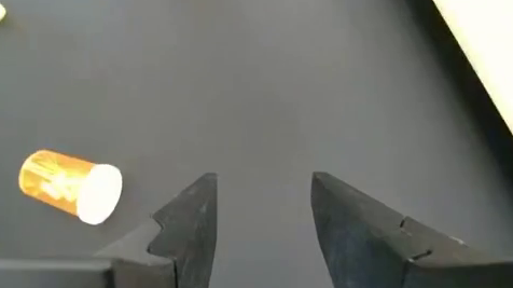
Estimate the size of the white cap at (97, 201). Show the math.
Actual size ≈ 4.7 cm
Opposite edges: (92, 223), (106, 164)
Apparent size = sqrt((106 - 92)^2 + (223 - 164)^2) = 61 px
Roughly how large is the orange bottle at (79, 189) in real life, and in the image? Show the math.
Actual size ≈ 7.9 cm
Opposite edges: (20, 174), (119, 199)
Apparent size = sqrt((119 - 20)^2 + (199 - 174)^2) = 102 px
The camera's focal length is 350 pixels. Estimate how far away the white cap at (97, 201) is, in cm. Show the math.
Depth = focal length * actual size / apparent size = 350 * 4.7 / 61 = 27.0 cm
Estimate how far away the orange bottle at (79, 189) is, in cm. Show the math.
Depth = focal length * actual size / apparent size = 350 * 7.9 / 102 = 27.1 cm
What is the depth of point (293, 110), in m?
0.305
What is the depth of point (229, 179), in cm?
29.0
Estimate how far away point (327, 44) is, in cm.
32.4
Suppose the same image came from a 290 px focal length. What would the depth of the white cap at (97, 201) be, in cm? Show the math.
Depth = focal length * actual size / apparent size = 290 * 4.7 / 61 = 22.3 cm
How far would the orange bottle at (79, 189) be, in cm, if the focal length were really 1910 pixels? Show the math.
Depth = focal length * actual size / apparent size = 1910 * 7.9 / 102 = 147.9 cm
